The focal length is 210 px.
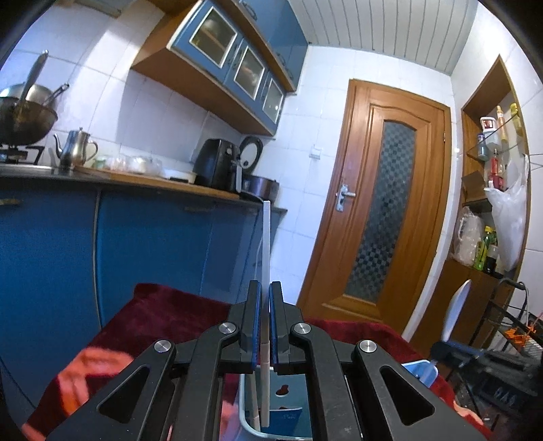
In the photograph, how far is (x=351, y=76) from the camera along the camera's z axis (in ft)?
4.05

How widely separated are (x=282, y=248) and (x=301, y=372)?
1.47 m

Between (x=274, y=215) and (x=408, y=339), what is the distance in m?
1.34

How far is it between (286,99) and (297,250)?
1.21 m

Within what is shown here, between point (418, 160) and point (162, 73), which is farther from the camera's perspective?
point (418, 160)

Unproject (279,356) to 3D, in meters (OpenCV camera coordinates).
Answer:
(0.005, 0.046, 0.068)

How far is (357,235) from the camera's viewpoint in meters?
1.30

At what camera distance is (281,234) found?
152.7 centimetres

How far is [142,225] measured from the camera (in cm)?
50.3

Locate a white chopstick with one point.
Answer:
(265, 258)

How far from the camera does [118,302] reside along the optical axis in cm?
46.8

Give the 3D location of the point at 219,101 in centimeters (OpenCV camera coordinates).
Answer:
(-27.1, -74.4, 100.9)

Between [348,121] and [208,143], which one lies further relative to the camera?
[348,121]

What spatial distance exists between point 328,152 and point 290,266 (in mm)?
866

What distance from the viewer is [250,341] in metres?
0.07

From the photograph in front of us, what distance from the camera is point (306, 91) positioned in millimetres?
1389

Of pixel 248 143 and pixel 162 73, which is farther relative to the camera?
pixel 248 143

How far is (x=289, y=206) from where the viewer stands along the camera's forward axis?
149.5 cm
